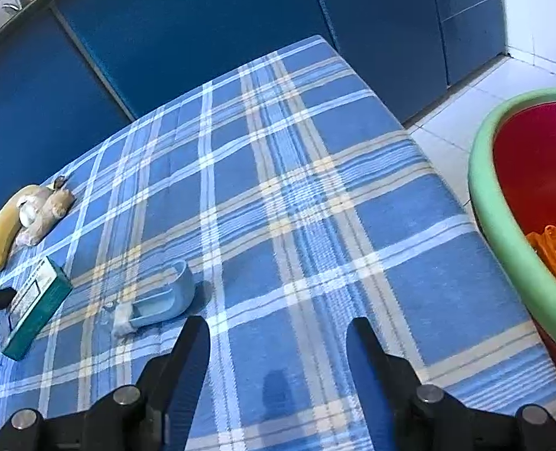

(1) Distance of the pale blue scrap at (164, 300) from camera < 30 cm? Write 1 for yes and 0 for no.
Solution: 1
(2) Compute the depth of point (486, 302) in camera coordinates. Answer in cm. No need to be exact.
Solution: Approx. 14 cm.
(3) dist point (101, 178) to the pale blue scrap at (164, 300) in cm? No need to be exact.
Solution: Approx. 23 cm.
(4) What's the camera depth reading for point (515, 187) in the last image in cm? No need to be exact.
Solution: Approx. 30 cm.
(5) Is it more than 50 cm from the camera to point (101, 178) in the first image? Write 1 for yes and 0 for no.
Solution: 0
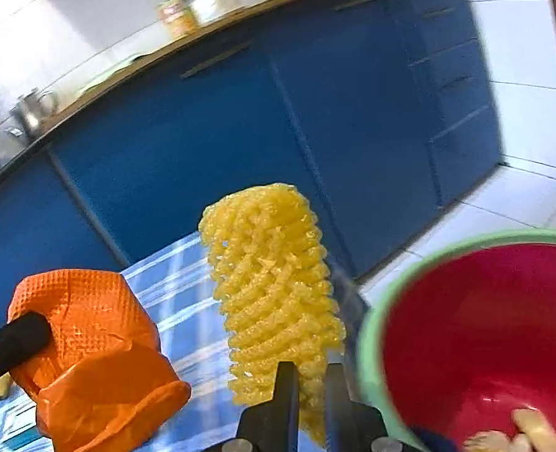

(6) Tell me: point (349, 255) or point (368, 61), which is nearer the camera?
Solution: Point (368, 61).
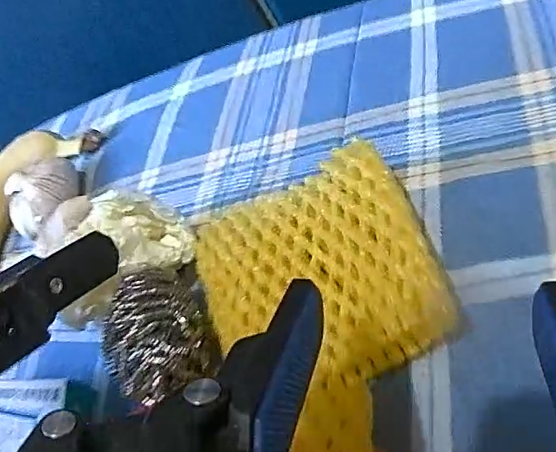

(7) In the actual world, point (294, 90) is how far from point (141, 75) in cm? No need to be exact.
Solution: Approx. 36 cm.
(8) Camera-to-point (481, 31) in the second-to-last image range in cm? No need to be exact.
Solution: Approx. 104 cm.
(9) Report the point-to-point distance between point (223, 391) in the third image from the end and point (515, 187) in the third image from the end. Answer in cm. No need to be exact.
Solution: Approx. 31 cm.
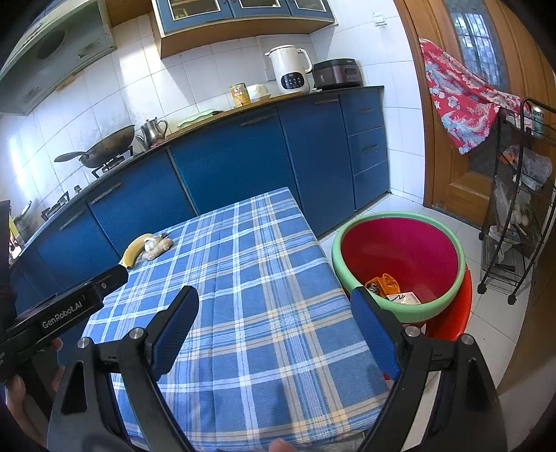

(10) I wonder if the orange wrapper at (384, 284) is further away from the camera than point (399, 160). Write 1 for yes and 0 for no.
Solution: 0
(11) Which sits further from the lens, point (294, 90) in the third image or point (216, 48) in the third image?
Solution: Point (216, 48) in the third image.
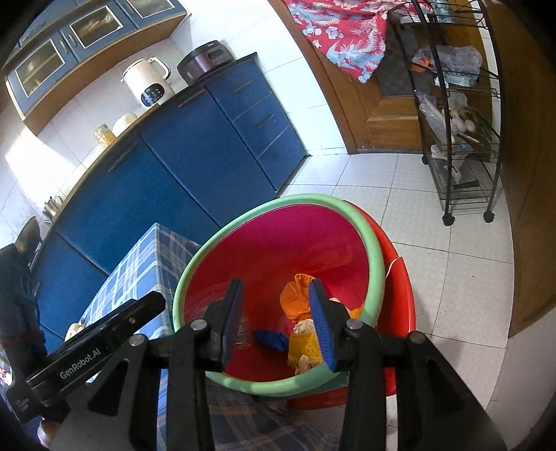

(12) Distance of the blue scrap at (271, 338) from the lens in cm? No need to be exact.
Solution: Approx. 35 cm.
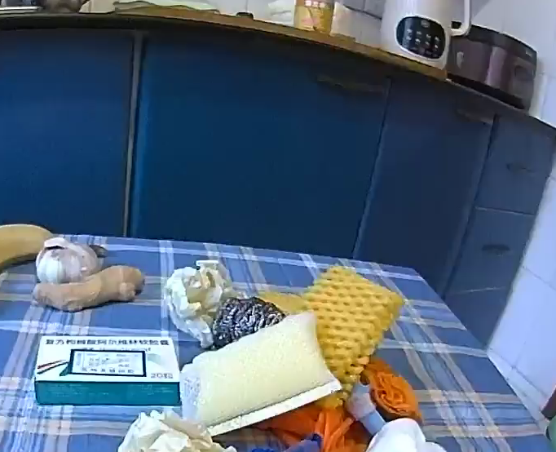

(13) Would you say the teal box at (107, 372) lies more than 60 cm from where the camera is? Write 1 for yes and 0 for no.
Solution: 0
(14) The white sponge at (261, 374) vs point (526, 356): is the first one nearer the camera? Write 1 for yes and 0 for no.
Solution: 1
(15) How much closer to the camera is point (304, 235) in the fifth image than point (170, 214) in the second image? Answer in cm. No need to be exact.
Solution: 45 cm.
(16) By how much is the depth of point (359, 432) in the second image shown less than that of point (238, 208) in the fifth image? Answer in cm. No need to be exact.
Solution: 97 cm.
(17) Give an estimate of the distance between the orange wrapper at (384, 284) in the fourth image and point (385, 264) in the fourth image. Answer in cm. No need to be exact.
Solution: Approx. 5 cm.
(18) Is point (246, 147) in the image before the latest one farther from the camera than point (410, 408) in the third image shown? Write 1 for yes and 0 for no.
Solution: 1
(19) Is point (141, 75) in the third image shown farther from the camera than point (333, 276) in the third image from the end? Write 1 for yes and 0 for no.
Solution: 1
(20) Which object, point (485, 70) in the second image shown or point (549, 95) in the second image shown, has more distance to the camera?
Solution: Point (485, 70) in the second image shown.
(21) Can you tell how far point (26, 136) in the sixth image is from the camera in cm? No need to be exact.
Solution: Approx. 59 cm.
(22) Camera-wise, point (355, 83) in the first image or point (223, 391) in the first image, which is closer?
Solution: Point (223, 391) in the first image.
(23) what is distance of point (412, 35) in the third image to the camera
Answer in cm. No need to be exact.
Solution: Approx. 23 cm.
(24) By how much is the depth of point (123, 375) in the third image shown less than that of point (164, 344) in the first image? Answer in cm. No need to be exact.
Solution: 3 cm.
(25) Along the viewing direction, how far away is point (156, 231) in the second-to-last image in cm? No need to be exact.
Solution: Approx. 43 cm.
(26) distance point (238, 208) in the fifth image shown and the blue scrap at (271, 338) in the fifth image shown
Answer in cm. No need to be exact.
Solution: Approx. 78 cm.
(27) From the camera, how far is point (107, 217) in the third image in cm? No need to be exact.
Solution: Approx. 21 cm.
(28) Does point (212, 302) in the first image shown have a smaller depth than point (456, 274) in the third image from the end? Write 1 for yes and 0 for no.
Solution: 1
